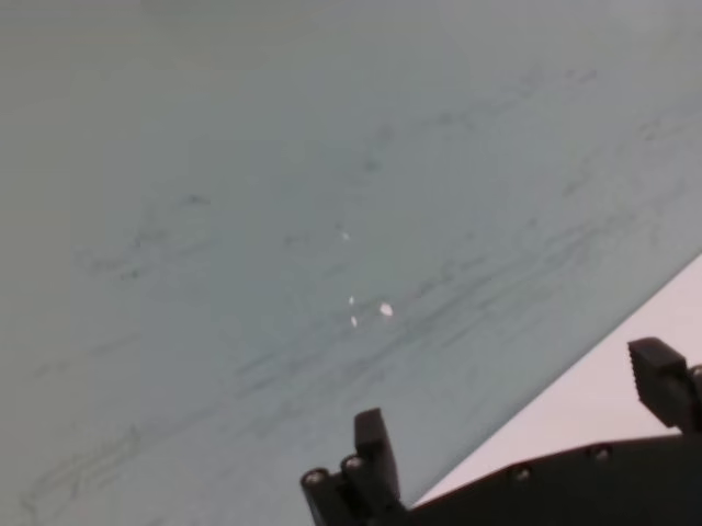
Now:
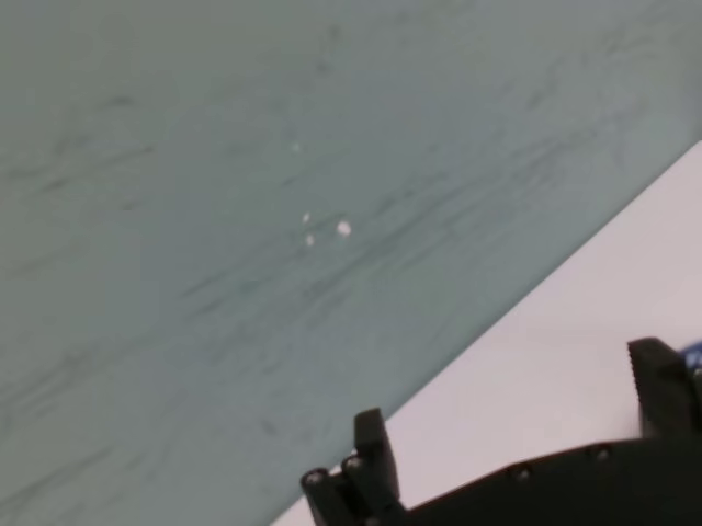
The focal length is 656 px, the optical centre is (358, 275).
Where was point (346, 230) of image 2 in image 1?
[388, 312]
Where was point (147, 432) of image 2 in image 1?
[202, 498]
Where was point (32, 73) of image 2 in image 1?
[121, 178]
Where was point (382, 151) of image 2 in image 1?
[423, 238]
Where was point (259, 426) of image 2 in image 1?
[303, 496]
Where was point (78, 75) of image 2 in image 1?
[159, 178]
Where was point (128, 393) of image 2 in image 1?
[187, 462]
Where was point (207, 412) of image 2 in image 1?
[256, 481]
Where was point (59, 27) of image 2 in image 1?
[146, 138]
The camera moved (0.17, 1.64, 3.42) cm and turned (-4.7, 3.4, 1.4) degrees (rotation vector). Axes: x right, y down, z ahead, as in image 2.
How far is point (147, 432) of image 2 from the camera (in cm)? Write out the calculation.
Same point in image 1: (202, 498)
Lens distortion: small
Corrected for the turn = (202, 498) rotated by (4.7, -3.4, -1.4) degrees = (169, 447)
Shift in x = 169 − 147 = 22 px
Pixels from centre = 169 − 358 = -189 px
Depth = (focal length × move right − pixels from centre × move ahead) ÷ shift = (656 × 0.17 − (-189) × 3.42) ÷ 22 = (111.52 − (-646.38)) ÷ 22 = 757.9 ÷ 22 = 34.4 cm
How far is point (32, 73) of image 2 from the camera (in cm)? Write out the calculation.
Same point in image 1: (121, 178)
Lens distortion: small
Corrected for the turn = (121, 178) rotated by (4.7, -3.4, -1.4) degrees = (69, 126)
Shift in y = 126 − 73 = 53 px
Pixels from centre = 126 − 275 = -149 px
Depth = (focal length × move down − pixels from centre × move ahead) ÷ shift = (656 × 1.64 − (-149) × 3.42) ÷ 53 = (1075.84 − (-509.58)) ÷ 53 = 1585.42 ÷ 53 = 29.9 cm
